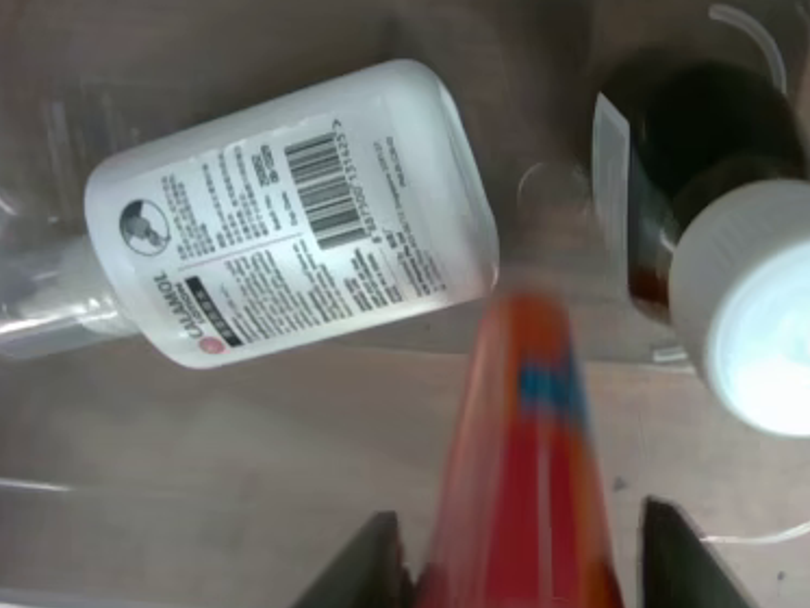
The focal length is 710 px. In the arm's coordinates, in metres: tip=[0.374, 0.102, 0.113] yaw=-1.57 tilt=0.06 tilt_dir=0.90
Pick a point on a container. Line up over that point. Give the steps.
Container: pixel (96, 487)
Spot straight below the gripper: (515, 251)
Error right in the picture ≈ -0.151 m
Error up in the picture ≈ -0.095 m
Picture right, in the arm's axes = (cos(yaw), sin(yaw)) = (cos(-1.57), sin(-1.57)) = (0.001, -1.000)
Picture up, in the arm's axes = (-sin(yaw), cos(yaw)) = (1.000, 0.001)
Move = error right × picture right + error up × picture up = -0.151 × (0.001, -1.000) + (-0.095) × (1.000, 0.001) = (-0.095, 0.151) m
New position = tip + move = (0.374, 0.102) + (-0.095, 0.151) = (0.279, 0.253) m
Distance to move = √((-0.095)² + 0.151²) = 0.178 m
Lined up before the move (within 0.02 m)? 0.178 ≥ 0.02, so no
